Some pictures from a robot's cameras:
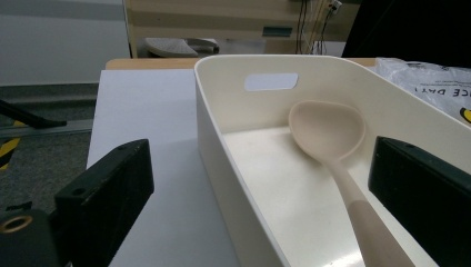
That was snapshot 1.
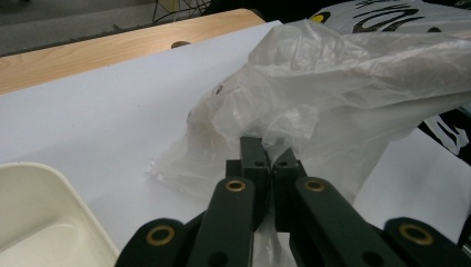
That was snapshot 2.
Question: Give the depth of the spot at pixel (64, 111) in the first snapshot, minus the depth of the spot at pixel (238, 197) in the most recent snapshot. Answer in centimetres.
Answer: 117.0 cm

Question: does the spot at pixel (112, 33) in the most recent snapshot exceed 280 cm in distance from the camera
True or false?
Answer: false

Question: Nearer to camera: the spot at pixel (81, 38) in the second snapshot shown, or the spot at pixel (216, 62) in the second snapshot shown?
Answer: the spot at pixel (216, 62) in the second snapshot shown

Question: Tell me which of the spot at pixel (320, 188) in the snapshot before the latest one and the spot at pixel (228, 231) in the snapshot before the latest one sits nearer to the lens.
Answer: the spot at pixel (228, 231) in the snapshot before the latest one

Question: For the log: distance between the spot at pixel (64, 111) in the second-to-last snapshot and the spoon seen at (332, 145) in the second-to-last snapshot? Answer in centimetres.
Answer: 139.4 cm

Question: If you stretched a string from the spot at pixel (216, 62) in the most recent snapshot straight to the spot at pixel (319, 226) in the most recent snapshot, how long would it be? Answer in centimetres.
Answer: 39.3 cm

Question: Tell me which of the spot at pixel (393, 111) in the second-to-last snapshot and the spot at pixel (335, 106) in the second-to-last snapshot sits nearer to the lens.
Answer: the spot at pixel (393, 111) in the second-to-last snapshot

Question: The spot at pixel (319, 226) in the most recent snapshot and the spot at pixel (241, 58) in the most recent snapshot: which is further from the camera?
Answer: the spot at pixel (241, 58) in the most recent snapshot

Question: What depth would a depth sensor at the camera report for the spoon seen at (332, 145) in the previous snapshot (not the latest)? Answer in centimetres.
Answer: 27.5 cm

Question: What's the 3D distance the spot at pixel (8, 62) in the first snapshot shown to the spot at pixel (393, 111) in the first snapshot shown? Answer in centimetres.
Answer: 158.3 cm

